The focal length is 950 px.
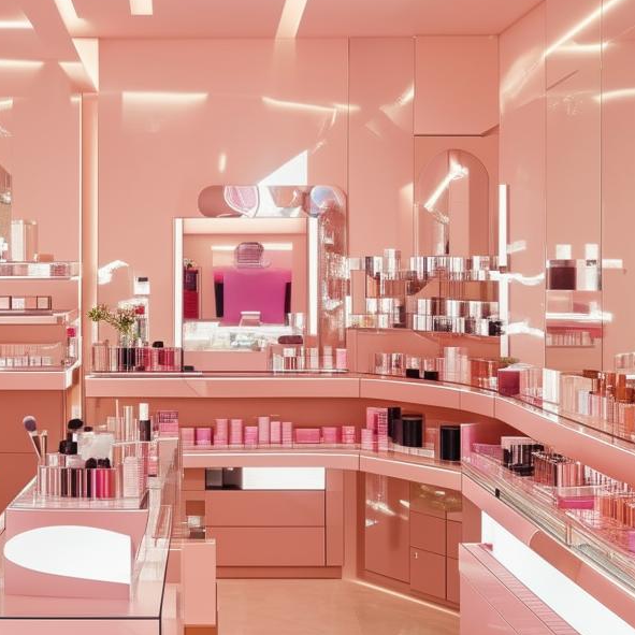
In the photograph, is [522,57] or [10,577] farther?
[522,57]

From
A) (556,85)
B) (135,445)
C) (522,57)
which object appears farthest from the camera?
(522,57)

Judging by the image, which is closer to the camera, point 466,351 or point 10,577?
point 10,577

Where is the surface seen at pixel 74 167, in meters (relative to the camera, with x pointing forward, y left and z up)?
(6.38, 1.66, 1.03)

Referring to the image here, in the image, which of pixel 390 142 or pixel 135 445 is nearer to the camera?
pixel 135 445

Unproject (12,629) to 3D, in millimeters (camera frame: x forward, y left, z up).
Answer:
(2251, 731, -747)

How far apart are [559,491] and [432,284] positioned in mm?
3132

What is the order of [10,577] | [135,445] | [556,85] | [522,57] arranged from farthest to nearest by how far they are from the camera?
[522,57]
[556,85]
[135,445]
[10,577]

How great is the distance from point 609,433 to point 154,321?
3833 mm

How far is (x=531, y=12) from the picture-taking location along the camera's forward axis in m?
5.74

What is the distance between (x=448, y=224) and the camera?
250 inches

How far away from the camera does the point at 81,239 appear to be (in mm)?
6497

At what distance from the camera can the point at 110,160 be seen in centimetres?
631

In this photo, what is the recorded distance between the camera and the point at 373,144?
6.41m

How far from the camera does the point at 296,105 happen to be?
638 cm

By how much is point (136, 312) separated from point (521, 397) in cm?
283

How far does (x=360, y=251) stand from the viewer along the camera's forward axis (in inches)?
254

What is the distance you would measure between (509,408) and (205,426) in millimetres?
2345

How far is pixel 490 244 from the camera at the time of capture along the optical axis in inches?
247

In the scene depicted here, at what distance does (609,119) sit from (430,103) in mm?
2230

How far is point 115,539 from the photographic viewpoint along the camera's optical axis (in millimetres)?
2520

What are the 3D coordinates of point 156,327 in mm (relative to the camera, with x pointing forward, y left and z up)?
(6455, 1104, -66)

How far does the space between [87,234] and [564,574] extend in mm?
4735
